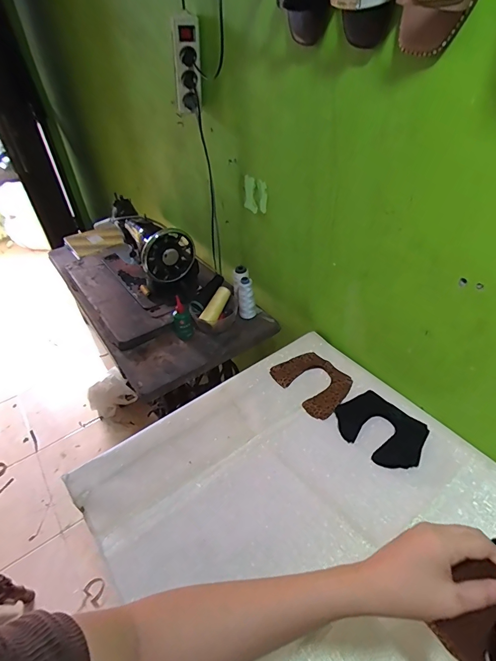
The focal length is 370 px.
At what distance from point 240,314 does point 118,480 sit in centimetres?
48.3

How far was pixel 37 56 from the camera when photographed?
157.5 cm

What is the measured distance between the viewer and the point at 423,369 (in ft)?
2.29

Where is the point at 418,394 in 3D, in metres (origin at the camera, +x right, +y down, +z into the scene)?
(0.342, 0.128, 0.749)

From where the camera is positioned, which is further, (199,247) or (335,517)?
(199,247)

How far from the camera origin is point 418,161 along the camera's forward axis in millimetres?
538

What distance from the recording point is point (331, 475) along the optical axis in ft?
2.11

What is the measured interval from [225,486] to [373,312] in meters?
0.43

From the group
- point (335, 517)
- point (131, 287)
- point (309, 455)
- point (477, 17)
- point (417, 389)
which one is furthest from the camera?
point (131, 287)

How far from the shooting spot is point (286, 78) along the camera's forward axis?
671mm

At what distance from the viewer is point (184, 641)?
0.942 feet

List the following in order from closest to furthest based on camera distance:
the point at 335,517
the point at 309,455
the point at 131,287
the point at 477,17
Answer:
1. the point at 477,17
2. the point at 335,517
3. the point at 309,455
4. the point at 131,287

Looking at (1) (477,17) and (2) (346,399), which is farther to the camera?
(2) (346,399)

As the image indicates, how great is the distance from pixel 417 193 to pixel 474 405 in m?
0.36

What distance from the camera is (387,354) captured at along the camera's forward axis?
77.5 centimetres

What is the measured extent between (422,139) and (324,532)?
602mm

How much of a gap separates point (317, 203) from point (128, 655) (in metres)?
0.72

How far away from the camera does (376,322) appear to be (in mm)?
752

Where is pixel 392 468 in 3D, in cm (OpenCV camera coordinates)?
(24.8, 23.7, 64.0)

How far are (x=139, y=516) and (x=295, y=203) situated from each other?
67.9 cm

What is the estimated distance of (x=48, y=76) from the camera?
68.85 inches

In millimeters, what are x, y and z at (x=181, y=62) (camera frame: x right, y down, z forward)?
(-142, -574, 799)

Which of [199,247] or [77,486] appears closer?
[77,486]
